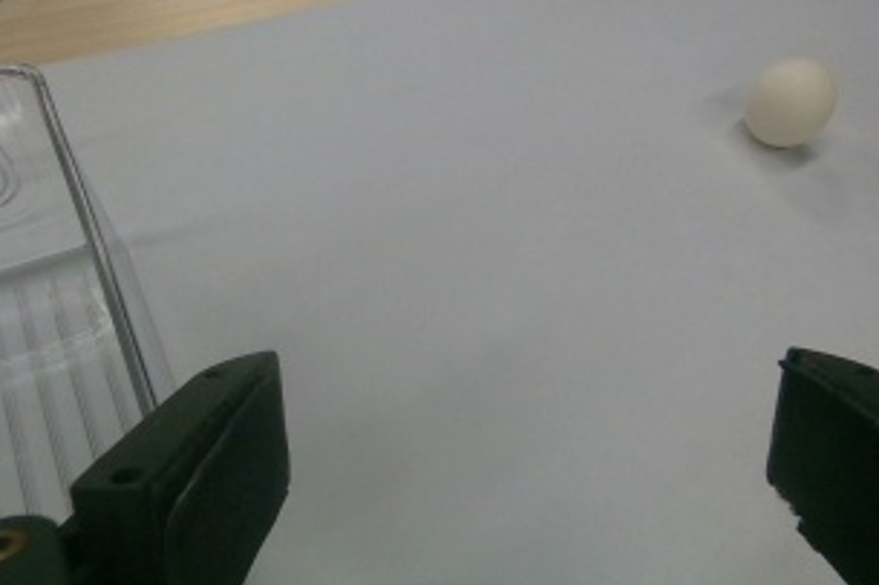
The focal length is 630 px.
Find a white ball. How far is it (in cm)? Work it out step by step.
Location: (791, 102)
Edge pixels: (755, 84), (827, 120)
Span in pixels = √((827 - 755)² + (120 - 84)²) = 80 px
True span ≈ 3.7 cm
Distance from the camera = focal length × true span / span in pixels = 630 × 3.7 / 80 = 29.1 cm
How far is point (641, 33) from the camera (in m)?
0.35
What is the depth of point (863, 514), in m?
0.07
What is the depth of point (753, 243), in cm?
27.4
